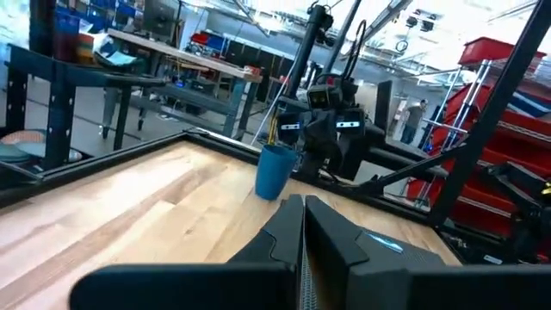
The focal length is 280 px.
Q: If I drew a straight line from the spot at pixel x=15, y=295 to the spot at pixel x=204, y=237, how long would it be?
A: 12cm
B: 5cm
C: 20cm
D: 8cm
A: C
Q: Which is the far one, the spot at pixel x=432, y=251 or the spot at pixel x=96, y=193?
A: the spot at pixel x=432, y=251
B: the spot at pixel x=96, y=193
A: A
Q: Please report the distance between the lens and the spot at pixel x=15, y=295.
A: 25cm
B: 37cm
A: A
Q: Give me the depth of the spot at pixel x=63, y=151.
A: 61cm
B: 41cm
C: 92cm
D: 139cm
A: D
Q: Which is further off, the spot at pixel x=204, y=237 or the spot at pixel x=34, y=143?
A: the spot at pixel x=204, y=237
B: the spot at pixel x=34, y=143
A: B
Q: Estimate how far from the lens the spot at pixel x=201, y=21 is.
A: 492cm
B: 809cm
C: 1328cm
D: 300cm
A: A
